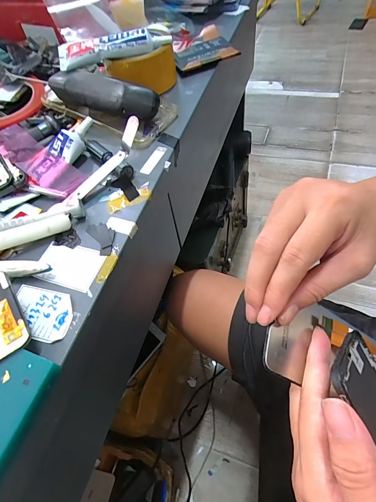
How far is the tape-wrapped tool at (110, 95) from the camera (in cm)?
35.7
